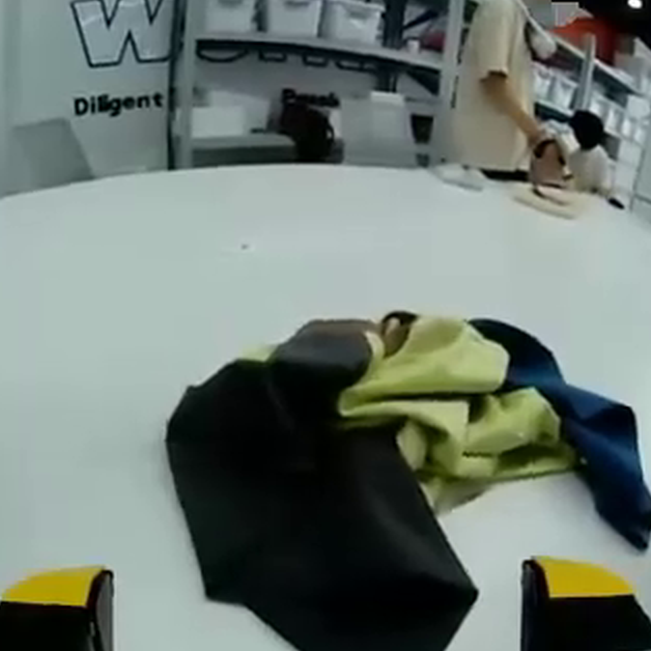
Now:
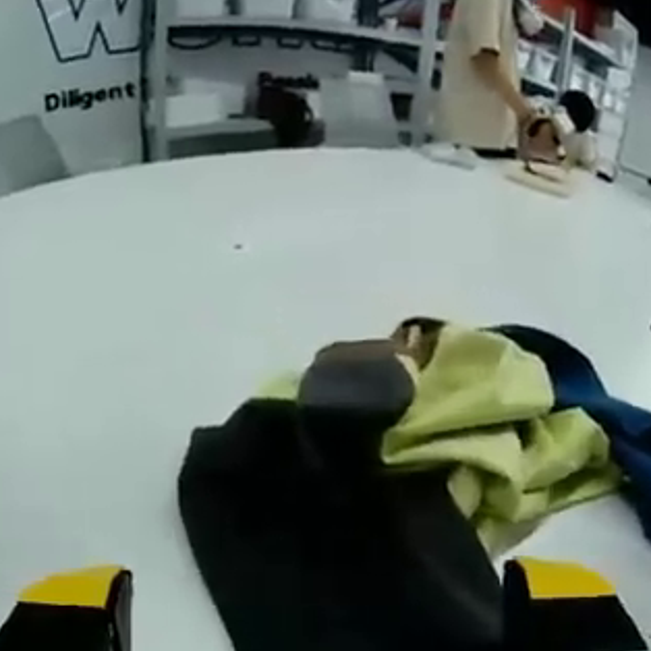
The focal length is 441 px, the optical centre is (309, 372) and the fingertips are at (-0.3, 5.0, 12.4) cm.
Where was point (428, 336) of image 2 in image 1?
[404, 326]
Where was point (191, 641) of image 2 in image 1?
[170, 575]
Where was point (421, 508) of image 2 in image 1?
[372, 458]
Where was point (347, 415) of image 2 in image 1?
[308, 371]
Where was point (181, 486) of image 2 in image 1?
[169, 435]
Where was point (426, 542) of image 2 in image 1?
[374, 486]
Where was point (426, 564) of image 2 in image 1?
[372, 505]
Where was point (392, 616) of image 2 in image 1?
[339, 547]
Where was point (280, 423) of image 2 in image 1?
[254, 378]
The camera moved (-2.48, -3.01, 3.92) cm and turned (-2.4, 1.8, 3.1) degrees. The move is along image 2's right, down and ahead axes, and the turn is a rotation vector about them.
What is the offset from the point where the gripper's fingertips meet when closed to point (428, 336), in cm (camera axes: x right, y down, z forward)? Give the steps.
In image 1: (404, 326)
Lens distortion: small
Corrected for the turn = (404, 326) rotated by (2.4, -1.8, -3.1) degrees = (387, 303)
Shift in x = 387 - 428 = -41 px
Pixels from centre = 387 - 309 = 78 px
Depth = (focal length × move right - pixels from centre × move ahead) / shift = (441 × (-2.48) - 78 × 3.92) / (-41) = (-1093.68 - 305.76) / (-41) = -1399.44 / (-41) = 34.1 cm
Right of the camera ≈ 9.4 cm
Down from the camera ≈ -2.9 cm
Offset = (right, down, depth) - fingertips = (9.4, -2.9, 34.1) - (-0.3, 5.0, 12.4) = (9.7, -7.9, 21.7) cm
Between the fingers? no
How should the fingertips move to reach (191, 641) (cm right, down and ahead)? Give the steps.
In image 1: (170, 575)
Lens distortion: too large to triangulate
Estimated depth ≈ 16.0 cm
Right of the camera ≈ -5.1 cm
Down from the camera ≈ 11.6 cm
Offset = (right, down, depth) - fingertips = (-5.1, 11.6, 16.0) - (-0.3, 5.0, 12.4) = (-4.8, 6.6, 3.6) cm
Between the fingers? no
